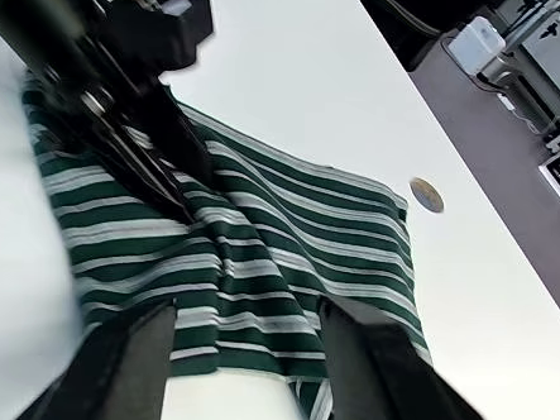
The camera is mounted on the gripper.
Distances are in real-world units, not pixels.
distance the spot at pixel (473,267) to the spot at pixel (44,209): 39.3 cm
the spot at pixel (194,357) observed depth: 18.9 cm
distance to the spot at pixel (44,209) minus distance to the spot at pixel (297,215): -9.2 cm
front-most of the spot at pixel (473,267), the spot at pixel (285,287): the spot at pixel (285,287)
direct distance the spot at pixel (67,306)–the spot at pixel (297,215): 17.3 cm
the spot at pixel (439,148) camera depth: 51.2 cm
